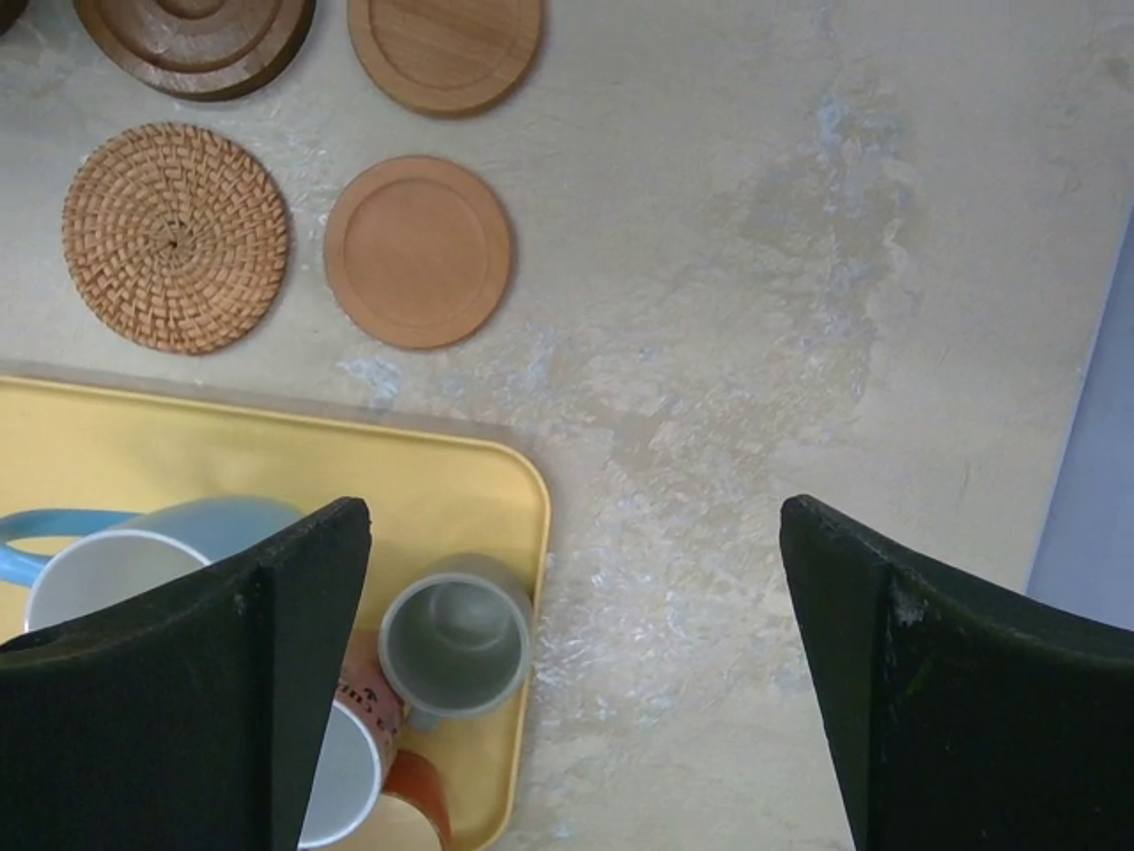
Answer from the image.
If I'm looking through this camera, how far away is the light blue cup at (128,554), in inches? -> 10.1 inches
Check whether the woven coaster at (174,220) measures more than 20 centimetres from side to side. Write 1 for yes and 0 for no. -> 0
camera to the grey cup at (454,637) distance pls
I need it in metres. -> 0.350 metres
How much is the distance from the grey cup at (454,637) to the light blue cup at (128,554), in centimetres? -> 15.2 centimetres
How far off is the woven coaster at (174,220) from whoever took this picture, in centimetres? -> 33.0 centimetres
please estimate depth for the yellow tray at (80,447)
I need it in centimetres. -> 34.4 centimetres
